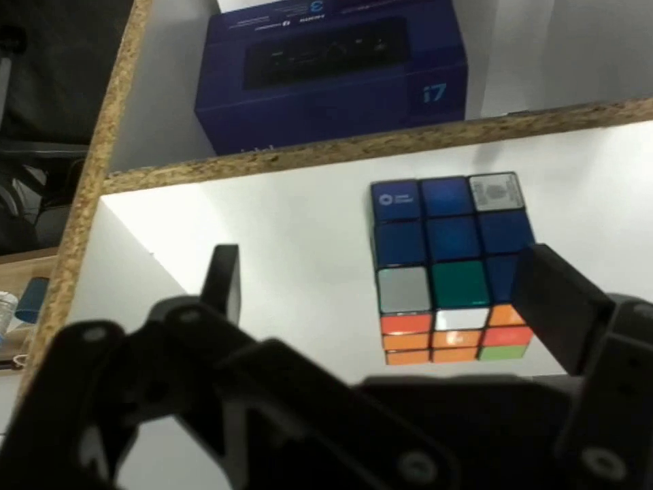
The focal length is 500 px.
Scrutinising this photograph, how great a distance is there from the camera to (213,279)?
0.131 metres

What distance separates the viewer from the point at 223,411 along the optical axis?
0.313 feet

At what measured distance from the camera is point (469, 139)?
0.196 meters

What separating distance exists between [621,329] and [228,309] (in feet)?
0.297

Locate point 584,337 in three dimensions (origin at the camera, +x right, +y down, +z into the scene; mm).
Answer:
(64, 23, 129)

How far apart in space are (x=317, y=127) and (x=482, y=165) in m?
0.160

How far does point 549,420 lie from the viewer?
8.3 cm

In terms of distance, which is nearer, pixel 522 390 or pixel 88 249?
pixel 522 390

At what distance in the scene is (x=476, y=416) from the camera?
0.088 metres

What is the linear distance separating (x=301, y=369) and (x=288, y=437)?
0.012m

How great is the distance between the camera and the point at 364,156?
20.0cm

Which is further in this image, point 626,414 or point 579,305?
point 579,305

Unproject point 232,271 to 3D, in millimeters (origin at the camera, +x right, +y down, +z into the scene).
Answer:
(-26, 7, 136)

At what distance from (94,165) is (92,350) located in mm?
149

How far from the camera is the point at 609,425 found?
0.076 m

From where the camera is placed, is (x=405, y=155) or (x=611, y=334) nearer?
(x=611, y=334)

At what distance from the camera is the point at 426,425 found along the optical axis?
8.4cm

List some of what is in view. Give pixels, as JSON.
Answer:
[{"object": "cube", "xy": [449, 244]}]
